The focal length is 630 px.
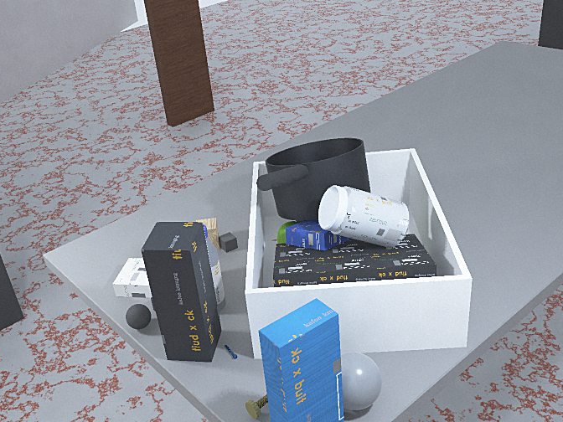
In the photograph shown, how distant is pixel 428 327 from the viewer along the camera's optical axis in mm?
888

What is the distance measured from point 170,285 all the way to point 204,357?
133mm

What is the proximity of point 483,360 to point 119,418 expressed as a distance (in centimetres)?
102.6

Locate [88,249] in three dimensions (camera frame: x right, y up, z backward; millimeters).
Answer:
(-374, -74, -1208)

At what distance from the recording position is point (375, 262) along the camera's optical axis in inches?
36.58

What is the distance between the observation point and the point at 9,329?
208.6 cm

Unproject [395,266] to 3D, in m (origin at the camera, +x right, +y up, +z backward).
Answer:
(0.161, -0.079, -0.904)

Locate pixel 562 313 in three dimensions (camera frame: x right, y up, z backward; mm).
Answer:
(841, -308, -1947)

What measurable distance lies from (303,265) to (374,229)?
0.388ft

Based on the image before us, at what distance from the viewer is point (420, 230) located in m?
1.136

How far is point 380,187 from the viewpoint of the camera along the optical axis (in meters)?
1.220

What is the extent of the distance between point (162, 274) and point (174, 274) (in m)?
0.017

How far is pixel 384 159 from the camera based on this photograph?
3.902 ft

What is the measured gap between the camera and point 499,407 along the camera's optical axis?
166.2cm

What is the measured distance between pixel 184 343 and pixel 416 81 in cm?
119.4

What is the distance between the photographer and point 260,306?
867 millimetres

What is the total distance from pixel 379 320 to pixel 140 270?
16.96 inches

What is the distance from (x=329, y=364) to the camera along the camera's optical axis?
73.6 centimetres

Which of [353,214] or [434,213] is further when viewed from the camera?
[434,213]
